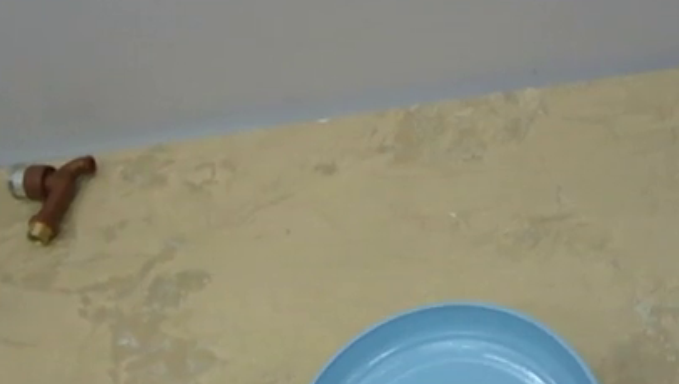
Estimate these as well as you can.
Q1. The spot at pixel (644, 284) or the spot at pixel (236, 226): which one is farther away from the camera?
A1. spot at pixel (236, 226)

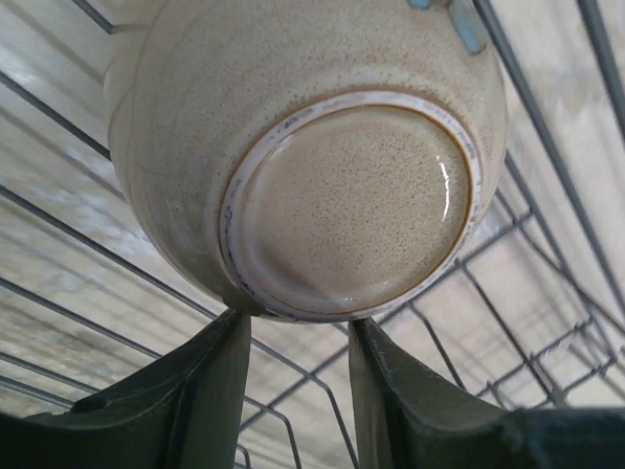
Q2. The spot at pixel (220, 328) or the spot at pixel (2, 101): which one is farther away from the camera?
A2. spot at pixel (2, 101)

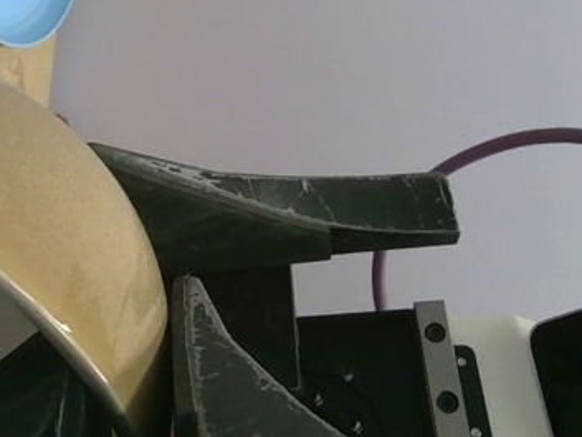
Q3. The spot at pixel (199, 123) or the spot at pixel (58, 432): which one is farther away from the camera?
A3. spot at pixel (199, 123)

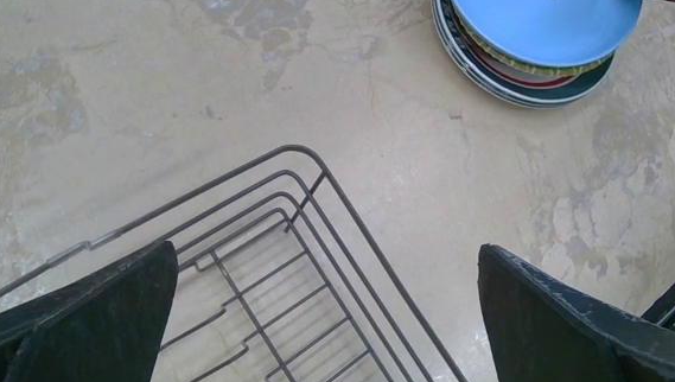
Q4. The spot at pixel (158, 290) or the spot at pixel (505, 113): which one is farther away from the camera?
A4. spot at pixel (505, 113)

